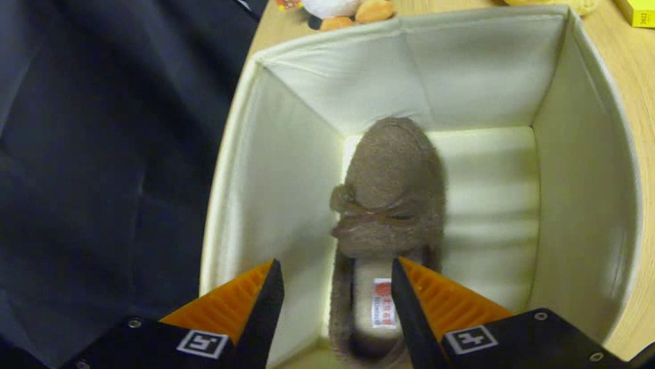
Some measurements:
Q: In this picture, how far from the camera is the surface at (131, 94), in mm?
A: I'd estimate 574 millimeters.
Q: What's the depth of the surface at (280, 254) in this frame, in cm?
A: Looks like 19.2 centimeters.
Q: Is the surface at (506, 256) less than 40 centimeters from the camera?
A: yep
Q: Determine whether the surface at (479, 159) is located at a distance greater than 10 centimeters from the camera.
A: yep
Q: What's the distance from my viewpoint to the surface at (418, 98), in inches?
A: Close to 7.7 inches.
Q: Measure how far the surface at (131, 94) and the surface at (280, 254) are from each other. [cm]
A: Approximately 66.2 centimeters.
